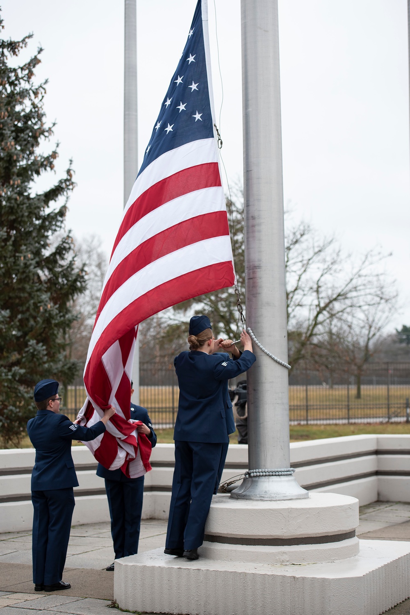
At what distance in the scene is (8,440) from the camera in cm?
1622

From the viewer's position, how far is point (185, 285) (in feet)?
17.4

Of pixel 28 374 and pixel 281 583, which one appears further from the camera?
pixel 28 374

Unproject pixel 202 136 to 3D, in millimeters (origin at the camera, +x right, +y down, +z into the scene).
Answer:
(-23, -1468, 5715)

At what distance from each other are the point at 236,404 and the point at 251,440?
5.11m

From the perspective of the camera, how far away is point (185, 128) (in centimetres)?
578

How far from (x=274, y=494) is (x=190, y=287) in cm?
174

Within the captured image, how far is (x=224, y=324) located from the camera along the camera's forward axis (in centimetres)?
2000

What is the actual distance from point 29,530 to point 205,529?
4448mm

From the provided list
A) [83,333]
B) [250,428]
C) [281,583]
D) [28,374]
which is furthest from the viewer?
[83,333]

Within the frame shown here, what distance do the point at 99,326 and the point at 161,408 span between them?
16.8 metres

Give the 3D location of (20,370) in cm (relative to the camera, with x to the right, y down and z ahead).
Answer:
(-429, 145, 1548)

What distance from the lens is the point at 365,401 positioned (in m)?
25.9

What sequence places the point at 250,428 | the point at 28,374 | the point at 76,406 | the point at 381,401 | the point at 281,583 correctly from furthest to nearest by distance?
the point at 381,401 > the point at 76,406 > the point at 28,374 > the point at 250,428 > the point at 281,583

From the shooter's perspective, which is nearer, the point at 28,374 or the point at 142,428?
the point at 142,428

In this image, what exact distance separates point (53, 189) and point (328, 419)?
1349 cm

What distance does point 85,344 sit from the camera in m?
43.5

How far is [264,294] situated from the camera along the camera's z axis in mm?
5508

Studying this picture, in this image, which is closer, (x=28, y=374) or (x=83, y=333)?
(x=28, y=374)

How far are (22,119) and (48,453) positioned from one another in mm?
12801

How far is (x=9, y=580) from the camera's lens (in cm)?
634

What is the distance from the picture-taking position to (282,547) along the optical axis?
4.82m

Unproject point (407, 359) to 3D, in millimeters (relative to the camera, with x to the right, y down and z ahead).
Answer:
(15236, 3898, 50062)
